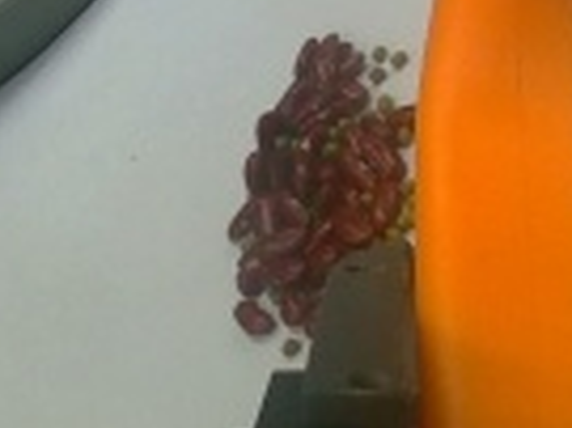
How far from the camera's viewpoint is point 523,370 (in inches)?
2.95

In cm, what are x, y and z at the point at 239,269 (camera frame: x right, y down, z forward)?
(-1.2, 1.6, 26.1)

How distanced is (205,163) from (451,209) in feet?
0.75

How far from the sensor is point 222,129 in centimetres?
30.9

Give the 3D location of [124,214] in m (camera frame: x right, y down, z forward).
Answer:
(-0.050, 0.001, 0.313)

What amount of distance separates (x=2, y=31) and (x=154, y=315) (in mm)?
188

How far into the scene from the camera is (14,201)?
36.3cm

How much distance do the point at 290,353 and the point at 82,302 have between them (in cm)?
9.3

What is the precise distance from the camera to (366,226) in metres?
0.24

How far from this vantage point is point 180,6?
1.230 feet

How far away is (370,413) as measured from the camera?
74 mm

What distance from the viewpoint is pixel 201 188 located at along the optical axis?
0.972ft

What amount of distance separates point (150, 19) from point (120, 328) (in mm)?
151

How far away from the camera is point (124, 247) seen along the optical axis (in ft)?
0.99

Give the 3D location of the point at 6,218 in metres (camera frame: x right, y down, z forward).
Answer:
(-0.099, 0.003, 0.358)

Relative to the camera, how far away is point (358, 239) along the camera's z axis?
239mm
